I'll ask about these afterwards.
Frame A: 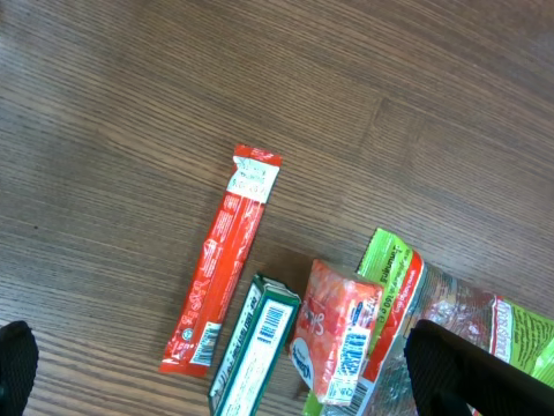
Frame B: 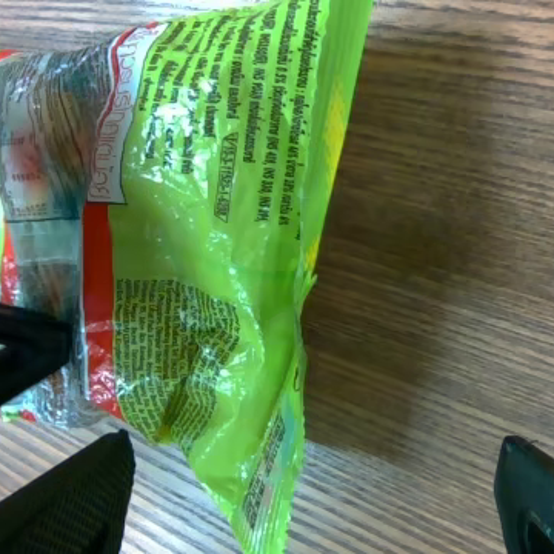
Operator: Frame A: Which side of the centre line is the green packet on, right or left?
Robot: right
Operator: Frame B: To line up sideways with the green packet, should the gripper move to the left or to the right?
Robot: left
